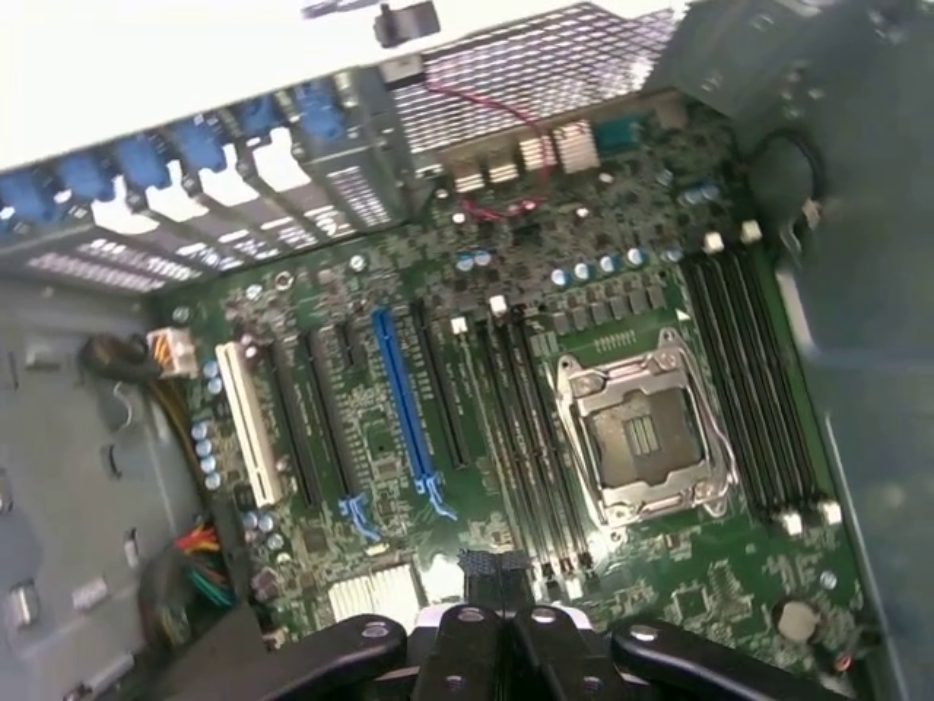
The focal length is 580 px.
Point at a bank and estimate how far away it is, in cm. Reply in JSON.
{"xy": [761, 380], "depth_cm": 30.4}
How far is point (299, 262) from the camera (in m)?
0.32
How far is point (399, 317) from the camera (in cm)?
31.3
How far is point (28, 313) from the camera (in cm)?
22.9
